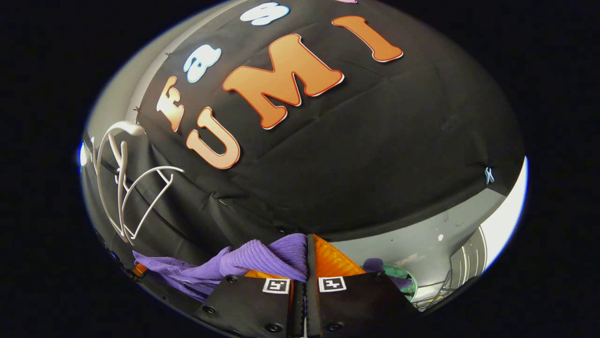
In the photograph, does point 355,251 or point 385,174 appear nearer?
point 385,174

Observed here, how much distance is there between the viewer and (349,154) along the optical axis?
1.842ft

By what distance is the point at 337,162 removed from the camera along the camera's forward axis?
23.35 inches

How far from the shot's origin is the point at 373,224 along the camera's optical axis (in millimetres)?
850

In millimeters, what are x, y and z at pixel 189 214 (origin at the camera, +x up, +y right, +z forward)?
(-299, -706, 717)

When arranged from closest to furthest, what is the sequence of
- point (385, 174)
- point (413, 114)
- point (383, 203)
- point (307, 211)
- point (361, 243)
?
point (413, 114)
point (385, 174)
point (383, 203)
point (307, 211)
point (361, 243)

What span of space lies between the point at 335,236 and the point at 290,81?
1123 mm

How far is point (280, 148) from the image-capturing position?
59.2 cm

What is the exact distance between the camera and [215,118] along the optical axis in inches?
21.09

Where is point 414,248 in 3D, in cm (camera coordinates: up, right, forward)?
(-55.8, 73.4, 63.4)

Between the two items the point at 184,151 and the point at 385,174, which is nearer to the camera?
the point at 385,174

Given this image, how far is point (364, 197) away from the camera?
69.4cm

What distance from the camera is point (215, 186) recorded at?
854 millimetres

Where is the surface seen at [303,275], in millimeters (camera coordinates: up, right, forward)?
(-73, 1, 73)

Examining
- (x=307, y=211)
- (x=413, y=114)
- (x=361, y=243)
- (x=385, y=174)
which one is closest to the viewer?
(x=413, y=114)

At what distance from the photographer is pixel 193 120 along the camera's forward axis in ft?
1.819

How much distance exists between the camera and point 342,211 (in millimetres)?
796

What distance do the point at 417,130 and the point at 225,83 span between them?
2.569ft

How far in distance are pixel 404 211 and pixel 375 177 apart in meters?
0.413

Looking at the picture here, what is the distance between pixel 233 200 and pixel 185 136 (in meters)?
0.566

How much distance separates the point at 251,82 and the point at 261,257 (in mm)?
572

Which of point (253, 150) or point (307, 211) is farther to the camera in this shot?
point (307, 211)

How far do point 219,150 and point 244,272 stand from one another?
2.274 ft
